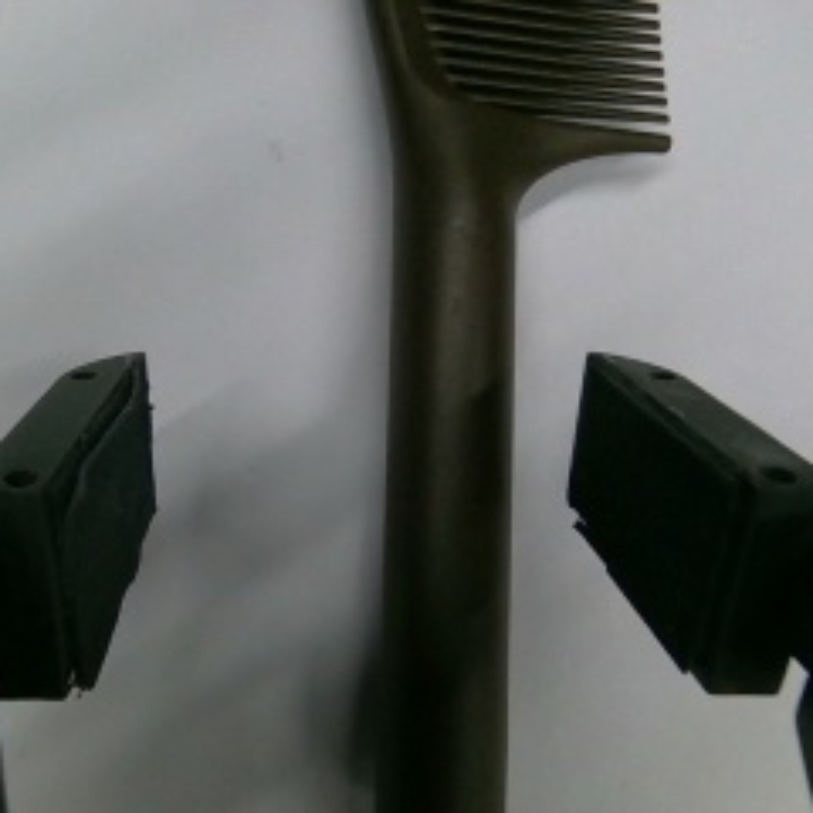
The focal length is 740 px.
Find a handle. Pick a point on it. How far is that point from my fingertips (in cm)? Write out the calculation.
Where the fingertips would meet: pixel (384, 420), depth ≈ 11.2 cm
Handle: pixel (452, 364), depth ≈ 10.8 cm
Ahead = object depth - fingertip depth = 10.8 - 11.2 = -0.4 cm
Right of the fingertips ≈ 1.0 cm
Down from the fingertips ≈ -0.8 cm
Total distance = sqrt(ahead^2 + right^2 + down^2) = sqrt((-0.4)^2 + 1.0^2 + (-0.8)^2) = 1.3 cm
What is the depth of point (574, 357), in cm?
12.3
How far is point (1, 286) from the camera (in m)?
0.117
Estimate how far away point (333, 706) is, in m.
0.120
